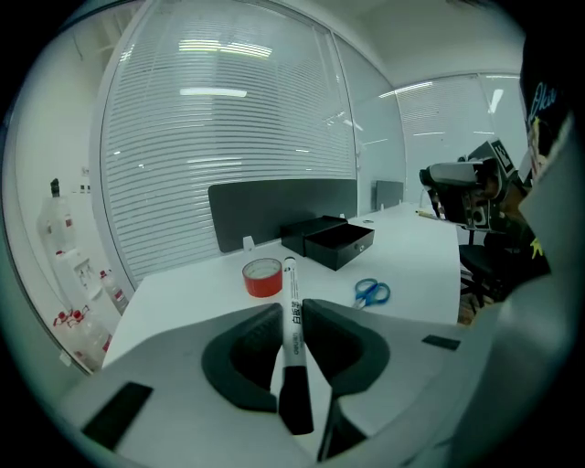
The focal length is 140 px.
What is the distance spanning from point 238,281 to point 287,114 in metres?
0.677

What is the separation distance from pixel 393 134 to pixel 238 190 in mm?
1665

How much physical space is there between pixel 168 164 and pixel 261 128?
1.183ft

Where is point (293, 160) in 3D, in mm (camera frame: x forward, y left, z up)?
(564, -13, 310)

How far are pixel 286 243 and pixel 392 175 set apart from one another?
1.363 meters

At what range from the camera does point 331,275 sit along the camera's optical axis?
0.326m

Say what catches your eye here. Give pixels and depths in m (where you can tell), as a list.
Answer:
- black open box [334,240]: 0.505 m
- red tape roll [261,278]
- dark divider panel [280,206]: 0.533 m
- black cap [295,400]

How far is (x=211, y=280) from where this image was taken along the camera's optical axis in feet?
1.096

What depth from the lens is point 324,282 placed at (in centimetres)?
30.1

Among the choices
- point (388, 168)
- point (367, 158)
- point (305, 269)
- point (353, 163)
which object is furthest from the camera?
point (388, 168)

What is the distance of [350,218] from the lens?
811mm

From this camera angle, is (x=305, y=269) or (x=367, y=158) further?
(x=367, y=158)

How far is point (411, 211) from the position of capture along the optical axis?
0.948m

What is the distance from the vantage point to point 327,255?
1.149ft

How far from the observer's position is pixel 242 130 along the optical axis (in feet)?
1.399

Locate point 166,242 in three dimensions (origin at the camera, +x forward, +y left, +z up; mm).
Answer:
(364, 408, -38)

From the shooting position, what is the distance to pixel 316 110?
22.41 inches

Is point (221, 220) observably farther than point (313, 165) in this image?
No
